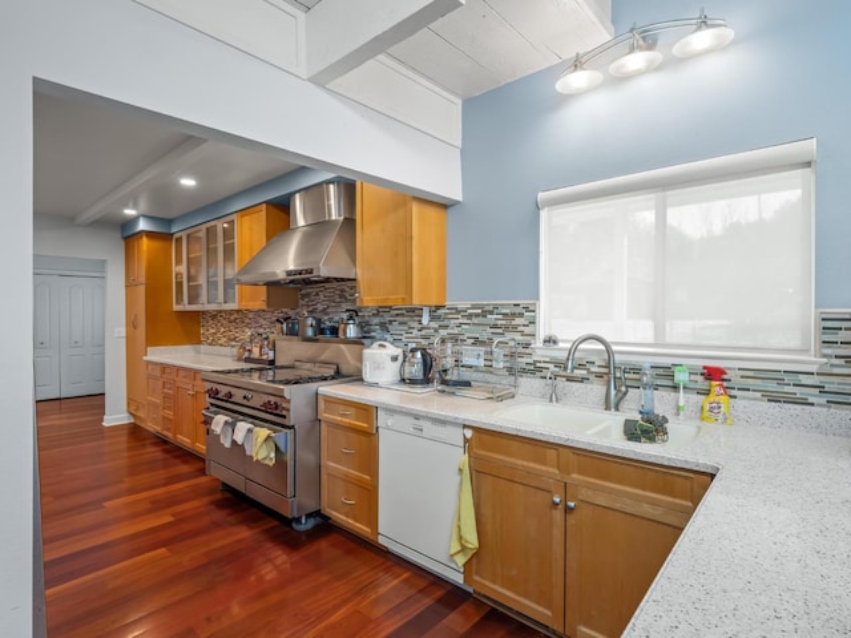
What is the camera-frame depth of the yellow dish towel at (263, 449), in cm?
258.8
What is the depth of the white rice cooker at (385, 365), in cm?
277.3
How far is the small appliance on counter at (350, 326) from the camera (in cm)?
329.5
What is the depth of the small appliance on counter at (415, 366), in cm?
274.1
